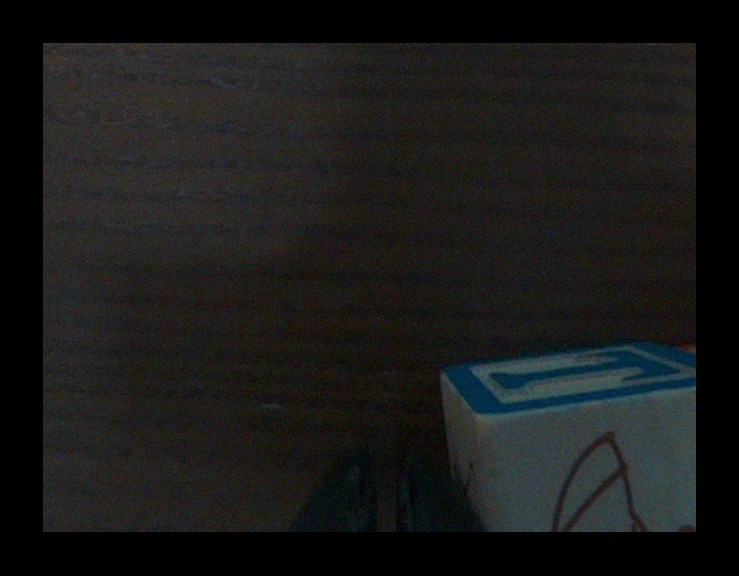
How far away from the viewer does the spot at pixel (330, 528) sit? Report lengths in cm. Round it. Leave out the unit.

7

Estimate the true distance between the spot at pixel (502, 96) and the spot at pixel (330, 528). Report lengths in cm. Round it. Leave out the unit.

6

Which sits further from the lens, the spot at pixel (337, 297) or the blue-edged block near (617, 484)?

spot at pixel (337, 297)

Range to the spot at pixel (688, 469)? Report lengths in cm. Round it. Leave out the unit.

7

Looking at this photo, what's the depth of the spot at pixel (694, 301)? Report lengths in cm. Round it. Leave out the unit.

10

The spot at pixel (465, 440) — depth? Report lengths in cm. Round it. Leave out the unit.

8

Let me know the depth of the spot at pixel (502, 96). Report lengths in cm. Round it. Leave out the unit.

10

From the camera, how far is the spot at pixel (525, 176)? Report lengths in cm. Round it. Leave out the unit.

10

